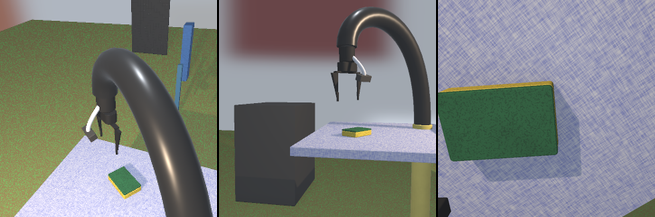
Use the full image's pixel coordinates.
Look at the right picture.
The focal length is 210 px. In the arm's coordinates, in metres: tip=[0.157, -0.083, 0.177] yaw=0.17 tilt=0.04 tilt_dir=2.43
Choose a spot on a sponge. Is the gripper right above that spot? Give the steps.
Sponge: at (498, 120)
Where the gripper would land: (570, 102)
Error right in the image ≈ -0.067 m
Error up in the image ≈ -0.009 m
Image right, in the arm's axes = (cos(yaw), sin(yaw)) = (cos(0.17), sin(0.17)) = (0.986, 0.169)
Image up, in the arm's axes = (-sin(yaw), cos(yaw)) = (-0.169, 0.986)
Move = error right × image right + error up × image up = -0.067 × (0.986, 0.169) + (-0.009) × (-0.169, 0.986) = (-0.065, -0.020) m
Target = tip + move = (0.157, -0.083) + (-0.065, -0.020) = (0.092, -0.103) m
Length of the move = √((-0.065)² + (-0.020)²) = 0.068 m
Lined up (within 0.02 m)? 0.068 ≥ 0.02, so no
